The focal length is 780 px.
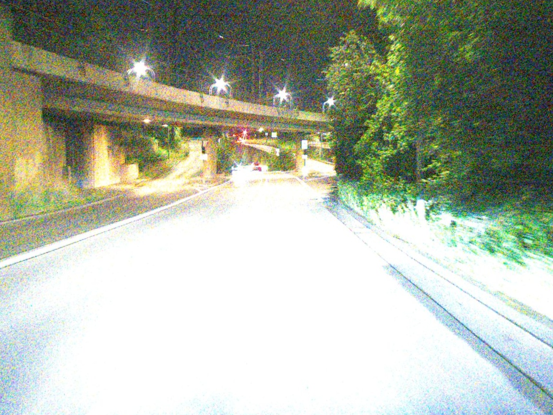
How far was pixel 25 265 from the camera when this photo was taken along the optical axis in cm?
1292

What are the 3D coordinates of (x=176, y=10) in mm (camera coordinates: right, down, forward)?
(-8776, -16510, 67879)

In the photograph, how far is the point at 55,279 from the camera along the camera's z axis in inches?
448

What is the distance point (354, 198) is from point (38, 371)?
24.8 meters

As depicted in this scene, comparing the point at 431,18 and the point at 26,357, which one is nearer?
the point at 26,357

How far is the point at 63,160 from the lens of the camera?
5153 centimetres

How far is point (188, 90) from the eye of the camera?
191 ft

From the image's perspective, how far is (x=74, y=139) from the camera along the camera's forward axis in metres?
55.0

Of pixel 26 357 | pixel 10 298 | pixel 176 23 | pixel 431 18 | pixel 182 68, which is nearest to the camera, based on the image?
pixel 26 357

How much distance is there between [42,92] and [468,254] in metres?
26.5

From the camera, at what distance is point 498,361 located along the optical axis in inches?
253

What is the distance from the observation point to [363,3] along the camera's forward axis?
1270 centimetres

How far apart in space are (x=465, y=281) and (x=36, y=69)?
25.9m

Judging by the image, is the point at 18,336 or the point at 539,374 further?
the point at 18,336

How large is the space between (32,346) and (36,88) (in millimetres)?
28037

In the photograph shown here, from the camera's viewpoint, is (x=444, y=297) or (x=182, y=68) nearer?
(x=444, y=297)

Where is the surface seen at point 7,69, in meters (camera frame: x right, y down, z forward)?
(-9.92, -4.84, 28.73)

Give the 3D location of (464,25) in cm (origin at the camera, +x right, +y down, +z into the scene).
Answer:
(296, -272, 1200)

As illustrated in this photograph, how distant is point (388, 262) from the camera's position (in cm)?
1359

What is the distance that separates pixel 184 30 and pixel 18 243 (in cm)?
5297

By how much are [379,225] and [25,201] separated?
12119 mm

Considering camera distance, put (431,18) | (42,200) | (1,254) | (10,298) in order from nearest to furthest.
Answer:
(10,298) < (431,18) < (1,254) < (42,200)

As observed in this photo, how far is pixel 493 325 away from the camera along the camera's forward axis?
798 cm
